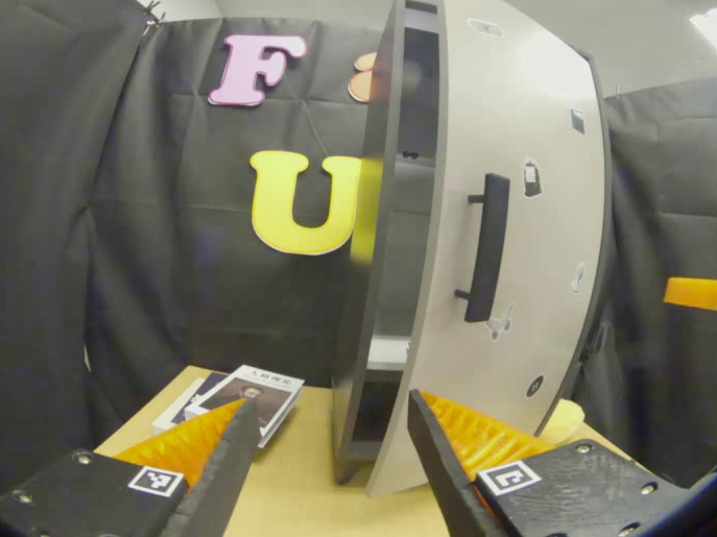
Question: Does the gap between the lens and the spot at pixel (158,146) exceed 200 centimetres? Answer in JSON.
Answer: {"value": false}

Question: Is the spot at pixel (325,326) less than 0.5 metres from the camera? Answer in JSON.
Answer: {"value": false}

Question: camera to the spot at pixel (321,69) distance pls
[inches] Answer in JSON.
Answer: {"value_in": 37.2}

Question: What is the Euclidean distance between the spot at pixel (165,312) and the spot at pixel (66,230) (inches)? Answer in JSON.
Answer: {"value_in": 16.7}

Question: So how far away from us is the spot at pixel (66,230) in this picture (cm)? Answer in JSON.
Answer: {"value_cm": 67.7}

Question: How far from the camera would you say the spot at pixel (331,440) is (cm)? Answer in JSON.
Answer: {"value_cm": 68.7}

